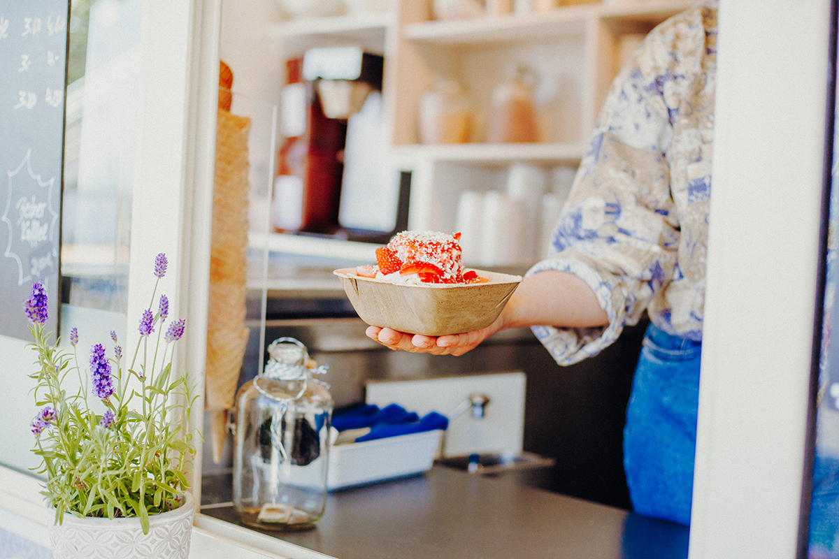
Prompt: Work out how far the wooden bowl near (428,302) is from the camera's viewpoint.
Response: 97 centimeters.

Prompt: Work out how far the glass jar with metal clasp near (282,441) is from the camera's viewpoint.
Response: 123 centimeters.

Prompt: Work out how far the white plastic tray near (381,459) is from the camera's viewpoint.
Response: 137 centimeters.

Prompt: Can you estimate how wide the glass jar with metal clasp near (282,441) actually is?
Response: 10 centimeters.

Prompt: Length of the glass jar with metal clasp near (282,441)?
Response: 20 centimeters.

